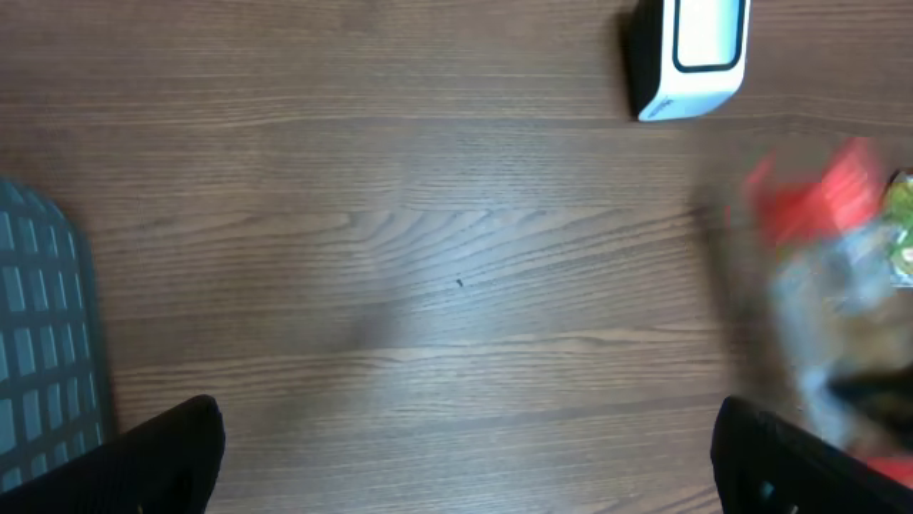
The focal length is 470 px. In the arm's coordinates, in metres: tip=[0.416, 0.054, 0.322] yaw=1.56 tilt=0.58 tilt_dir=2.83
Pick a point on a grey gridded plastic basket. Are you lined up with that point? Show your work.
Grey gridded plastic basket: pixel (54, 393)
Spot straight below the gripper: (386, 330)
Error right in the image ≈ -0.207 m
Error up in the image ≈ -0.033 m
Image right, in the arm's axes = (cos(yaw), sin(yaw)) = (cos(1.56), sin(1.56)) = (0.011, 1.000)
Image up, in the arm's axes = (-sin(yaw), cos(yaw)) = (-1.000, 0.011)
Move = error right * image right + error up * image up = -0.207 * (0.011, 1.000) + (-0.033) * (-1.000, 0.011) = (0.031, -0.207) m
New position = tip + move = (0.416, 0.054) + (0.031, -0.207) = (0.447, -0.153) m
Distance to move = sqrt(0.031^2 + (-0.207)^2) = 0.209 m
Lined up (within 0.02 m)? 0.209 >= 0.02, so no
